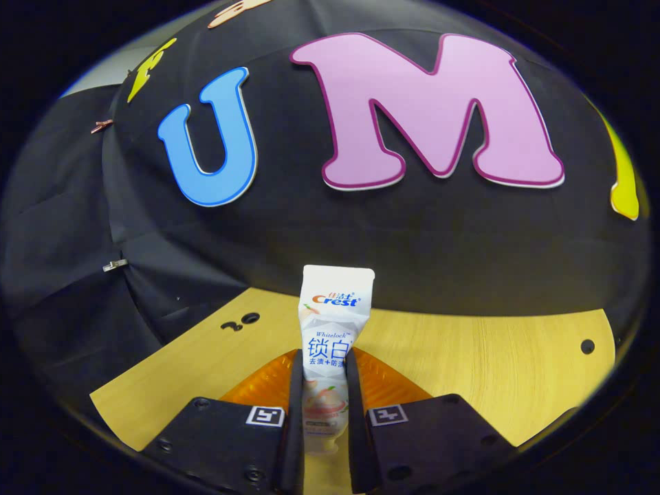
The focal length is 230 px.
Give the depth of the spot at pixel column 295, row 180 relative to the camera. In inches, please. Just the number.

13.5

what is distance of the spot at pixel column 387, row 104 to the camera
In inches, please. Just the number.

8.8

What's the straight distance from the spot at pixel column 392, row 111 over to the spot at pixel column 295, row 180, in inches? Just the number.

7.6

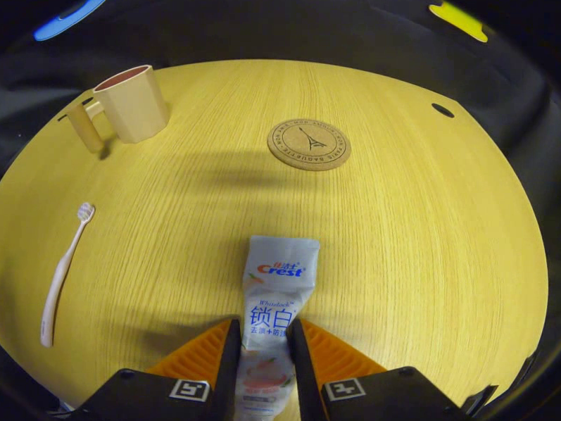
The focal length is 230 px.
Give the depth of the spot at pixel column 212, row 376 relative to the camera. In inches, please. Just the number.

2.8

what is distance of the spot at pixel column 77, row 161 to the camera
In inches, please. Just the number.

9.0

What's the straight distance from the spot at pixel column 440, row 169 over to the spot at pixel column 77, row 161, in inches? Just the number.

20.3

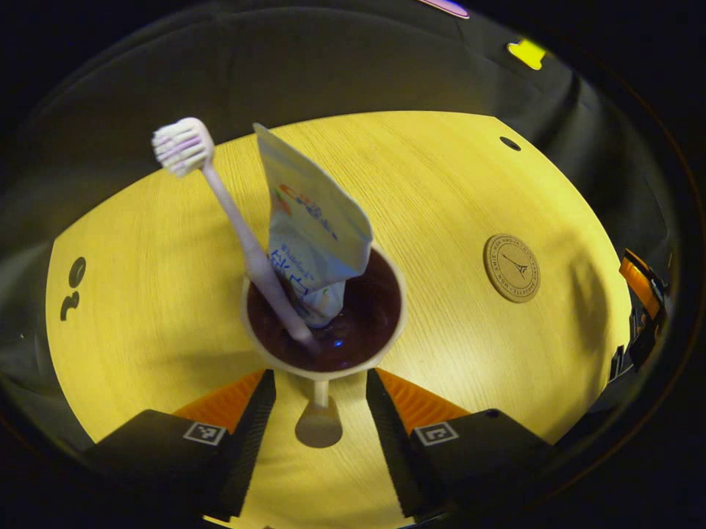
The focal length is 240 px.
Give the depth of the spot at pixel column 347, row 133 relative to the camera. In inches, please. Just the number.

11.8

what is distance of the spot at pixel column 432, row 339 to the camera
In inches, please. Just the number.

7.5

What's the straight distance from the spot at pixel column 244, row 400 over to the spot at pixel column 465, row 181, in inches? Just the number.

14.0

